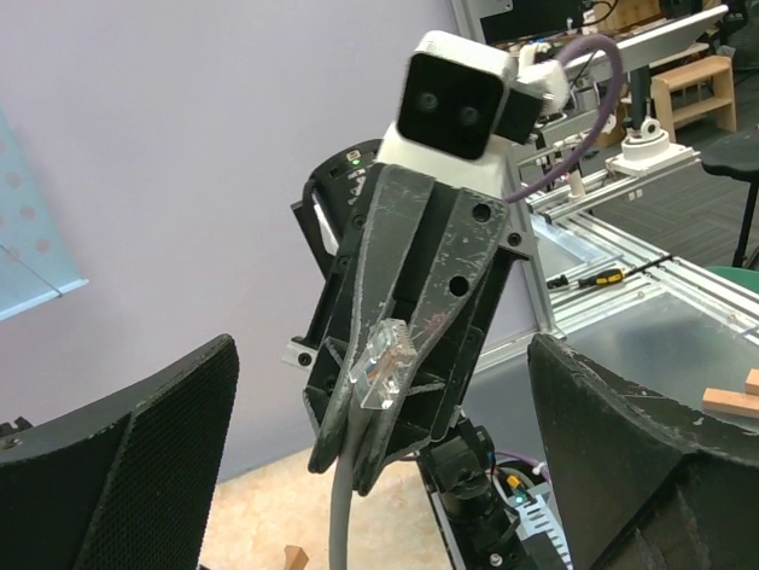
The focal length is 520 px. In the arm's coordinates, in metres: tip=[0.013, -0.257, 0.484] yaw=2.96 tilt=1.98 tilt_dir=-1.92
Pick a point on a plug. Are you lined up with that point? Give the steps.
Plug: at (389, 362)
Going straight down, the gripper lands: below the picture
Error right in the picture ≈ 0.004 m
Error up in the picture ≈ -0.018 m, after correcting for the viewing angle (in raw pixels, the point is above the landing spot)
Picture right, in the arm's axes = (cos(yaw), sin(yaw)) = (cos(2.96), sin(2.96)) = (-0.984, 0.181)
Picture up, in the arm's axes = (-sin(yaw), cos(yaw)) = (-0.181, -0.984)
Move = error right × picture right + error up × picture up = 0.004 × (-0.984, 0.181) + (-0.018) × (-0.181, -0.984) = (-0.001, 0.018) m
New position = tip + move = (0.013, -0.257) + (-0.001, 0.018) = (0.012, -0.239) m
Distance to move = √((-0.001)² + 0.018²) = 0.018 m
Lined up (within 0.02 m)? 0.018 < 0.02, so yes
